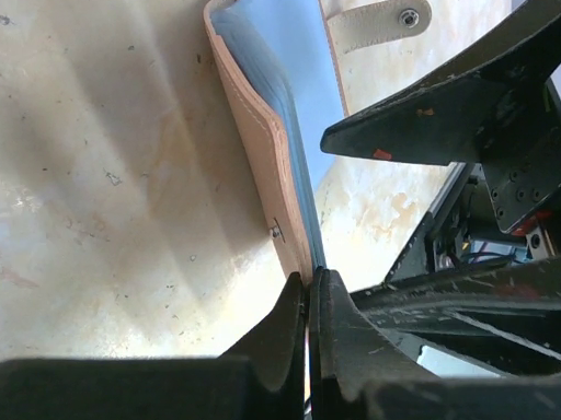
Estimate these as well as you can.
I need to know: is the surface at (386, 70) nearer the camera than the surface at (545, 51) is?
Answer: no
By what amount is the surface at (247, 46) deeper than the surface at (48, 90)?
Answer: 3.7 cm
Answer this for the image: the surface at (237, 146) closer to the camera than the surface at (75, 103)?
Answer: no
